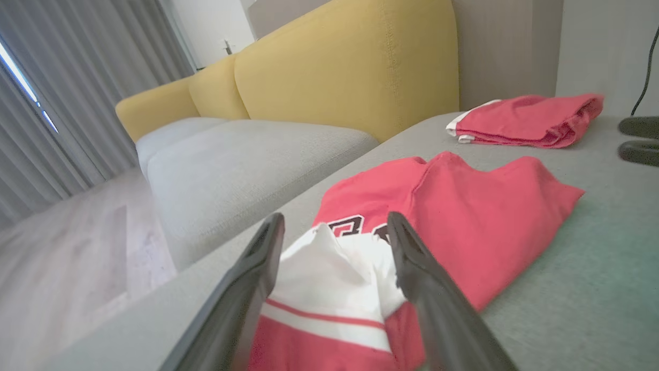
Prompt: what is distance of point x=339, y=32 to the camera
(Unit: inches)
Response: 28 inches

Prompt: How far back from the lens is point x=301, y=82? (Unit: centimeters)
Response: 94 centimeters

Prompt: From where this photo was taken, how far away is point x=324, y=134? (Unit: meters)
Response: 0.73 meters

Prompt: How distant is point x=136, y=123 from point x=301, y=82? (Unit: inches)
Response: 80 inches

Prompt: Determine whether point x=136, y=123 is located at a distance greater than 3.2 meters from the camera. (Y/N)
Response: N

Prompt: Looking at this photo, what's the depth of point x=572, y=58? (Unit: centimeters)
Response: 76 centimeters

